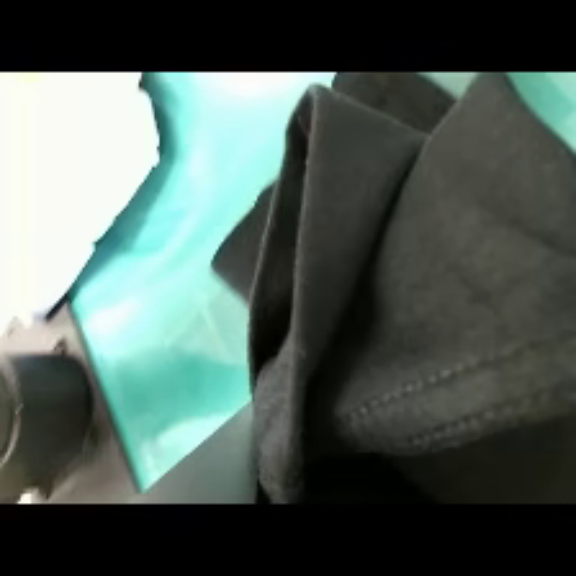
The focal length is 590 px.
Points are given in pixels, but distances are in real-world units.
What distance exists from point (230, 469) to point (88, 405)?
472 mm

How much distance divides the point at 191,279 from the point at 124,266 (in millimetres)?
93

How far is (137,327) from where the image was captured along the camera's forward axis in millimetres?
519

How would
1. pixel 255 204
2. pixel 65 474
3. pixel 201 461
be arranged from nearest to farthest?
pixel 201 461 < pixel 255 204 < pixel 65 474

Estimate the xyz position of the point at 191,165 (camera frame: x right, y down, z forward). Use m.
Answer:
(-0.047, -0.123, 0.470)

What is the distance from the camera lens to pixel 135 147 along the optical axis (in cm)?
50.5

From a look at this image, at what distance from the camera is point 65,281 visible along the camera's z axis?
585mm

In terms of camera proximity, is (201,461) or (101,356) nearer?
(201,461)

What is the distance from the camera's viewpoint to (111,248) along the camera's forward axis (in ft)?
1.786

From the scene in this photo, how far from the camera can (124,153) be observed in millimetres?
514

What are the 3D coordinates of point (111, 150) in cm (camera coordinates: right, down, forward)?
(-12.3, -15.2, 52.6)

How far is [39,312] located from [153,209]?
7.81 inches

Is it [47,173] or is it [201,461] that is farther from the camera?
[47,173]

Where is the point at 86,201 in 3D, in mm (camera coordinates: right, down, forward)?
(-153, -111, 551)

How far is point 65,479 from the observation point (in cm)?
58.9

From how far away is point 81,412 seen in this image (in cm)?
55.5

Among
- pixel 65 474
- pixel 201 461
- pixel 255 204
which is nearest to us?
pixel 201 461

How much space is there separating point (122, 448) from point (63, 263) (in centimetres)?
19.2

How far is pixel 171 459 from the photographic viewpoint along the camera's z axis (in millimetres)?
489

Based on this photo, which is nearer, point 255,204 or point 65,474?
point 255,204

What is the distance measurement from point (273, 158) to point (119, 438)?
0.287 metres

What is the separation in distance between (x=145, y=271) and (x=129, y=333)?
58 mm

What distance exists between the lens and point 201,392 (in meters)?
0.462
